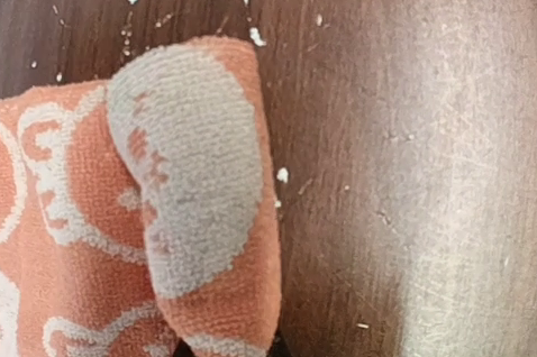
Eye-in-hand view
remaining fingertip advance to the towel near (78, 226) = 0.4 inches
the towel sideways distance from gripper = 1.6 inches to the left
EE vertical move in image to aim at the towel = Up
